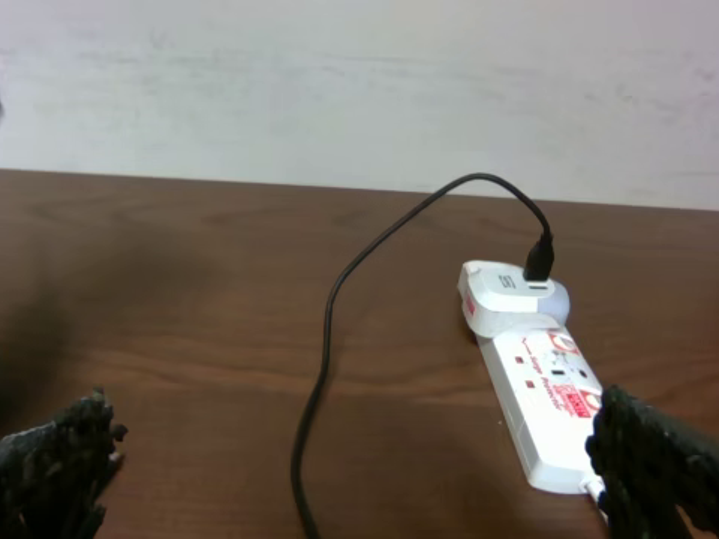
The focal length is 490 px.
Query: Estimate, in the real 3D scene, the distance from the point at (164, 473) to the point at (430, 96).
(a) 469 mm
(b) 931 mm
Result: a
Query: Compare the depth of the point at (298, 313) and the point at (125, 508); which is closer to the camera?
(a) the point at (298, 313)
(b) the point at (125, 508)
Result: b
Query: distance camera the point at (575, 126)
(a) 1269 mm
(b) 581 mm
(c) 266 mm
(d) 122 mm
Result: b
